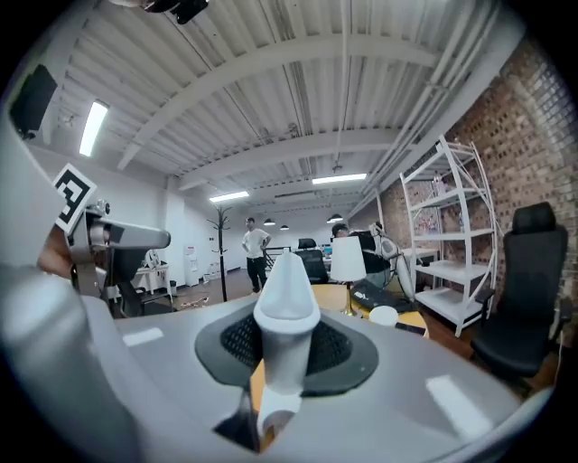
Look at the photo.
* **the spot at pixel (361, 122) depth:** 1.8 m.
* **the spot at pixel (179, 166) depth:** 2.5 m.
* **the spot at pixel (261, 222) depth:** 5.6 m.
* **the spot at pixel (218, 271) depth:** 4.3 m.
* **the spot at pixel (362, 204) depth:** 4.7 m.
